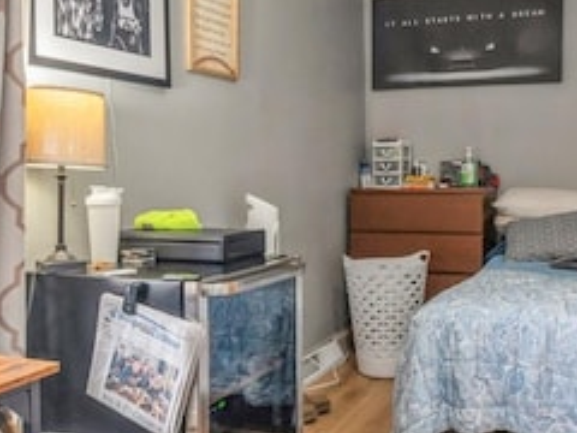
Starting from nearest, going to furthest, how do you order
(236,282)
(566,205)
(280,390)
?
(236,282) → (280,390) → (566,205)

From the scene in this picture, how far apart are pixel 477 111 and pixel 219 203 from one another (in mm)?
2015

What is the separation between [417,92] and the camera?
417cm

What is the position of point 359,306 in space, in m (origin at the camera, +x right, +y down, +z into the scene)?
(0.39, 0.46, 3.59)

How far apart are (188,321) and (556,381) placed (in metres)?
1.34

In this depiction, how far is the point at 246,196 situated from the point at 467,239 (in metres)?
1.38

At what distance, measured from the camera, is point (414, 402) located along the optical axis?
246 cm

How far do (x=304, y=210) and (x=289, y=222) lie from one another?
18cm

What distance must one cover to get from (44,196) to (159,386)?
69cm

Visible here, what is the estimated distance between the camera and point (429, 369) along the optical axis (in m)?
2.45

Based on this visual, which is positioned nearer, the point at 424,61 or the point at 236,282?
the point at 236,282

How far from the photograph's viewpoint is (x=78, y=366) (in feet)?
5.93

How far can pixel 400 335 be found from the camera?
3.54m

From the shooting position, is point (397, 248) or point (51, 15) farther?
point (397, 248)

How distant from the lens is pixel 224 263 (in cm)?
186

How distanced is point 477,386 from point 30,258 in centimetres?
153

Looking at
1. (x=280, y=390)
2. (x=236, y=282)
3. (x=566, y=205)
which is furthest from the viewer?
(x=566, y=205)

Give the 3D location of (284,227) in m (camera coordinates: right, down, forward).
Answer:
(0.00, 0.04, 3.28)

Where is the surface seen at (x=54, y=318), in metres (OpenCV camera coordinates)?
(-0.59, 0.25, 1.83)

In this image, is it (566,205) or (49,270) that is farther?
(566,205)

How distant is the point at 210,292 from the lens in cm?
172

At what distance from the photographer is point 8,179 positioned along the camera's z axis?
5.47ft

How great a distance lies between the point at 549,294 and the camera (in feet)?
8.20
